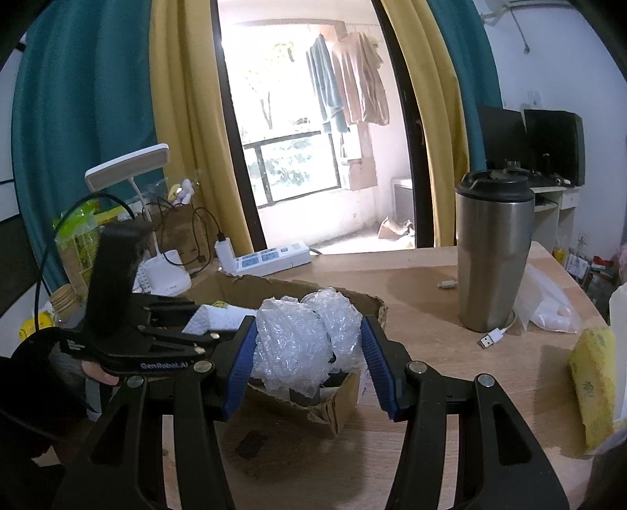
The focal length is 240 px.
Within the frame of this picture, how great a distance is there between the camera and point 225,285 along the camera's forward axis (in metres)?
0.353

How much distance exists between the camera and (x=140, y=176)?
0.601m

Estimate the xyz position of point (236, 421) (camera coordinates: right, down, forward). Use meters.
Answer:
(-0.071, 0.159, 0.186)

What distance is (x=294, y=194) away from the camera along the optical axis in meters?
2.373

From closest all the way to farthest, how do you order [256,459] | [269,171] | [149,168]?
[256,459], [149,168], [269,171]

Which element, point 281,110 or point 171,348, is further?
point 281,110

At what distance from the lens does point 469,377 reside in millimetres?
172

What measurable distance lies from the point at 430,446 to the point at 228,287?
345 millimetres

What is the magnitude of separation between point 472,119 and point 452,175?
0.269 m

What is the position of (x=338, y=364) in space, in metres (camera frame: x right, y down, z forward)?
(0.014, 0.050, 0.105)

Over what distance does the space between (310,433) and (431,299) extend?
228 millimetres

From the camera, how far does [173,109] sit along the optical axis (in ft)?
1.655

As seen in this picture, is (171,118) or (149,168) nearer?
(149,168)

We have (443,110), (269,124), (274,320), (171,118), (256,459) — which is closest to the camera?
(274,320)

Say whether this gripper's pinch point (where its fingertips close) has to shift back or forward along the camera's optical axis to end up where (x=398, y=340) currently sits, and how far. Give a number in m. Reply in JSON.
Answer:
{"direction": "forward", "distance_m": 0.118}

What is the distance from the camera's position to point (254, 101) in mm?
1715

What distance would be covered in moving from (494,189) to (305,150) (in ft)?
7.514

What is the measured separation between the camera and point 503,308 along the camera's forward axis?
19.3cm

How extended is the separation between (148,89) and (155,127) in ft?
0.591

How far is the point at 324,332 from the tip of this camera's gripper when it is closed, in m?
0.025

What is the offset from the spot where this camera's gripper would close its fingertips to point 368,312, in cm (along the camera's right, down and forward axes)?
(5.7, 1.8, 10.1)

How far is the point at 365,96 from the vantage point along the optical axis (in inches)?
52.90

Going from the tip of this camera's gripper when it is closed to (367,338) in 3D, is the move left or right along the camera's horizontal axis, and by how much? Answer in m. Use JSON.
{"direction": "right", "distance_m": 0.025}

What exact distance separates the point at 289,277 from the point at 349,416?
0.299m

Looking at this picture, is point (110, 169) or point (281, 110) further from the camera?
point (281, 110)

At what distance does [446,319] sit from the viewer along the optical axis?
0.253 meters

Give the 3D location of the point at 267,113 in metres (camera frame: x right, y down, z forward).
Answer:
(-0.377, -1.274, 1.863)
